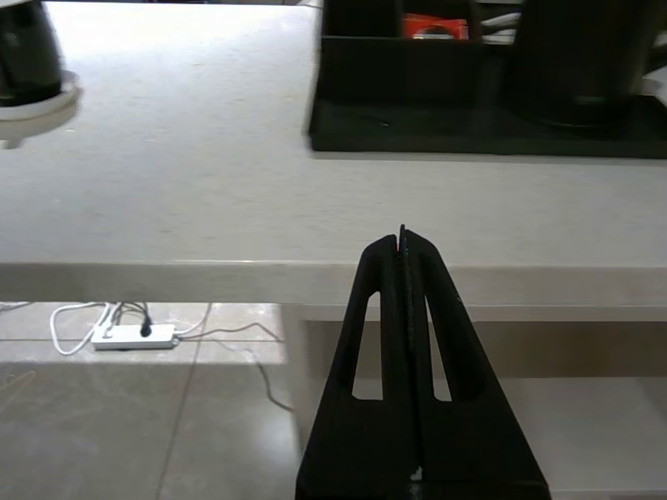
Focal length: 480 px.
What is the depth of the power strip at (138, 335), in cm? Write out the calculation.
Real size ≈ 22.2 cm
Endpoints: (91, 337), (173, 335)
Apparent size = sqrt((173 - 91)^2 + (337 - 335)^2) = 82 px
Depth = focal length * real size / apparent size = 480 * 22.2 / 82 = 130.0 cm
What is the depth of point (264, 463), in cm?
107.1
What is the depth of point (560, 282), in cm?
31.0
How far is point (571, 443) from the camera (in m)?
0.64
